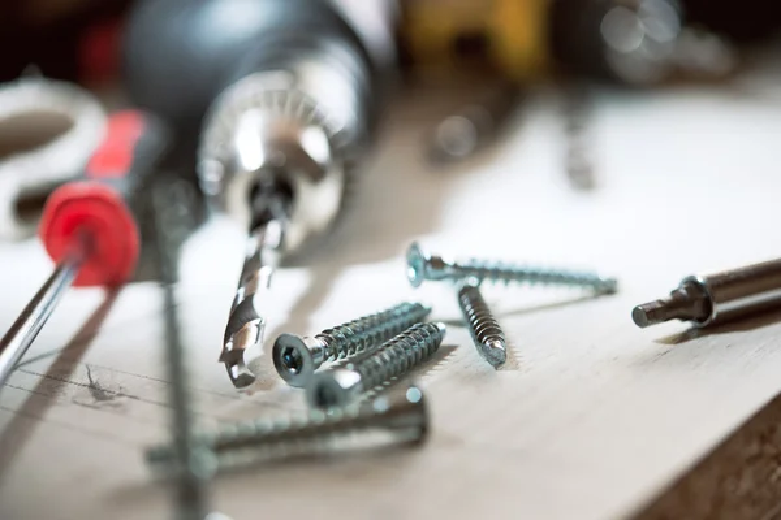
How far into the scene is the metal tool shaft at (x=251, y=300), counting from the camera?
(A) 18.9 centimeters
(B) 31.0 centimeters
(B) 31.0 centimeters
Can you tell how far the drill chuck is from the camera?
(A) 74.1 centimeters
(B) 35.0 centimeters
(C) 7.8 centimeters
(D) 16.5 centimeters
(B) 35.0 centimeters
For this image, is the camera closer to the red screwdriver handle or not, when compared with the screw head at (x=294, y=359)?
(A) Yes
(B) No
(B) No
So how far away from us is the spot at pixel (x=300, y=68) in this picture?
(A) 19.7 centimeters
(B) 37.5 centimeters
(B) 37.5 centimeters
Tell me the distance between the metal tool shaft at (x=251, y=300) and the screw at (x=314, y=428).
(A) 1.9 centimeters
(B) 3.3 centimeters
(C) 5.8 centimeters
(C) 5.8 centimeters
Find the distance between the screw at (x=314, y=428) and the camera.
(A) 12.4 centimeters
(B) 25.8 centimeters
(B) 25.8 centimeters
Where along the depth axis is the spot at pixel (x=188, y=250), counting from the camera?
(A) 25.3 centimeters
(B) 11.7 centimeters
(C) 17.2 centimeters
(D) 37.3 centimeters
(D) 37.3 centimeters
